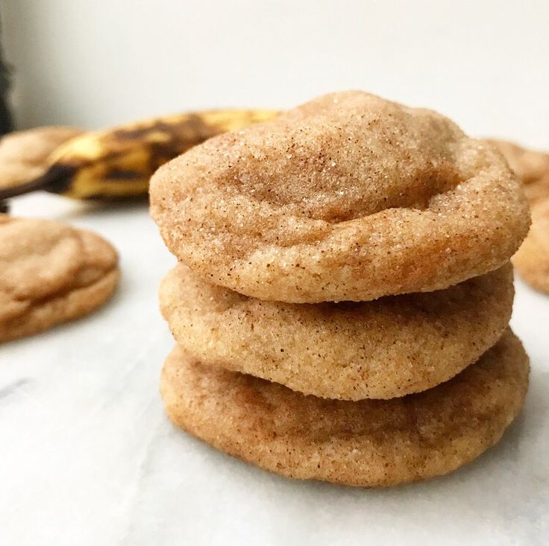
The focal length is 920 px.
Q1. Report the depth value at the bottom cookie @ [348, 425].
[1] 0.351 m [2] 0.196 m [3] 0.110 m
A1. [2]

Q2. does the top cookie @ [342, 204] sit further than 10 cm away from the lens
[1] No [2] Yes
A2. [2]

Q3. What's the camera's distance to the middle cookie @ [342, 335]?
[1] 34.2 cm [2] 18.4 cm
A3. [2]

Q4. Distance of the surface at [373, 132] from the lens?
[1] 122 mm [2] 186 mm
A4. [2]

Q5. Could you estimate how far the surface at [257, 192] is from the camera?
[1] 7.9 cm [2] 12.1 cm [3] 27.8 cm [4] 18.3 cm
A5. [4]

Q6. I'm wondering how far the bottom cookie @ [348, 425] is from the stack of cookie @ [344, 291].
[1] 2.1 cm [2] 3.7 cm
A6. [2]

